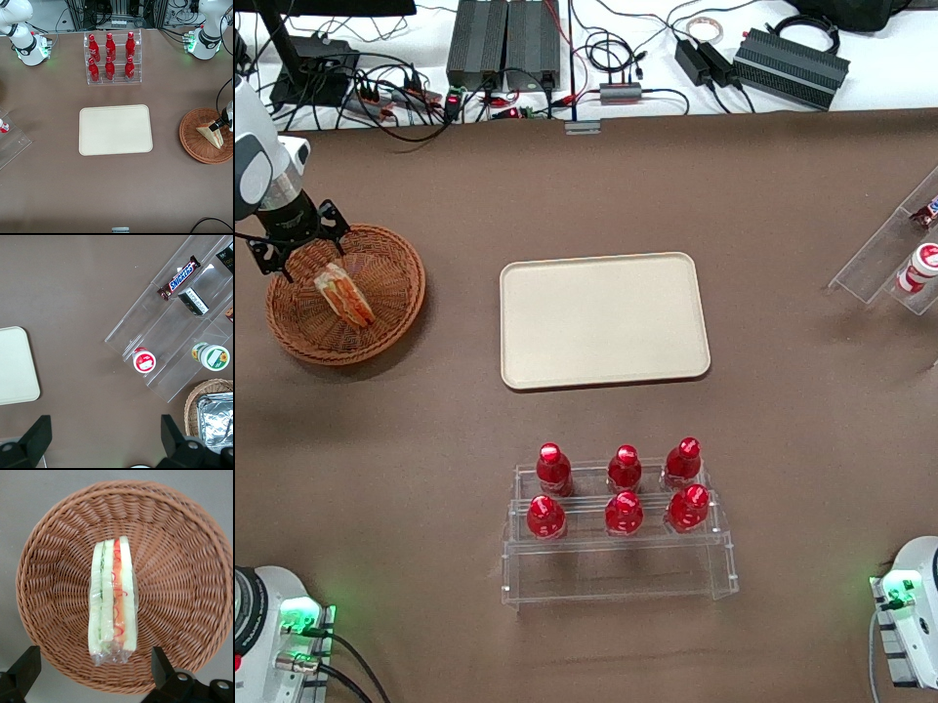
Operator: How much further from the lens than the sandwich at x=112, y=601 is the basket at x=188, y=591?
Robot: 8.3 centimeters
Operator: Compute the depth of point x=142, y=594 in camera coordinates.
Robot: 28.9 centimeters
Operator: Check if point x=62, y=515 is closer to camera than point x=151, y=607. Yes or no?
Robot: yes
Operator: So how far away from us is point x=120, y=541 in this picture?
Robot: 24.4 centimeters
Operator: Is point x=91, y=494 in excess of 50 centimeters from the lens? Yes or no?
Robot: no
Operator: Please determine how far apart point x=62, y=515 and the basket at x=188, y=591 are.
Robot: 20.7 centimeters
